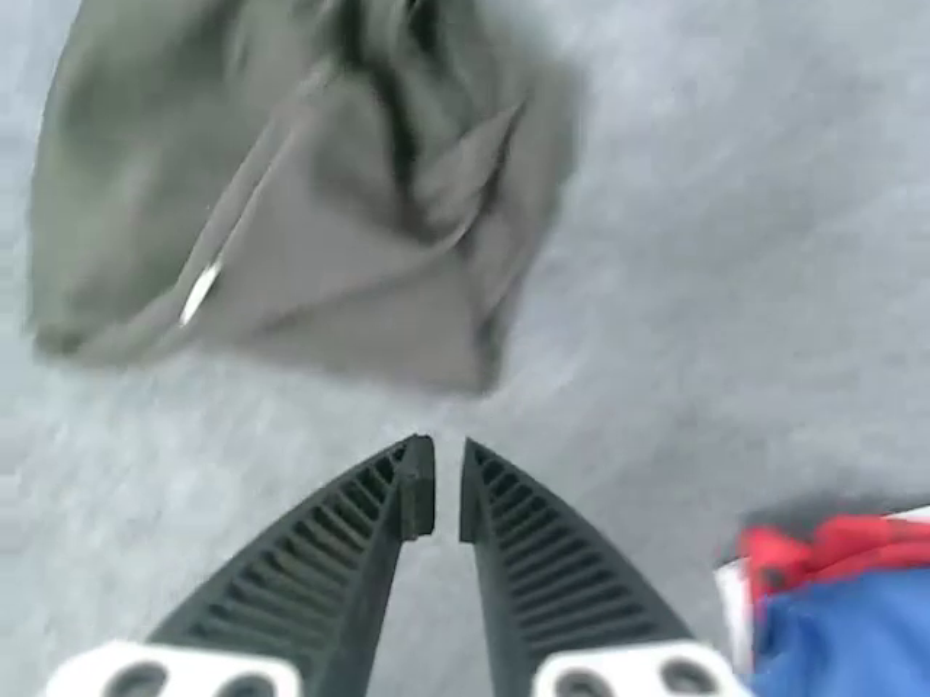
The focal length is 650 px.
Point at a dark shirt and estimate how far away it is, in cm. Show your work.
Location: (292, 219)
Endpoints: (35, 165), (556, 203)
Size in the image = sqrt((556 - 35)**2 + (203 - 165)**2) = 522 px
True size ~ 19.1 cm
Distance = focal length * true size / size in the image = 650 * 19.1 / 522 = 23.8 cm
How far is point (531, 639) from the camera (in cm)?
8.4
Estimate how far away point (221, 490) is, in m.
0.258
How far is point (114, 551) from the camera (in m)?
0.258
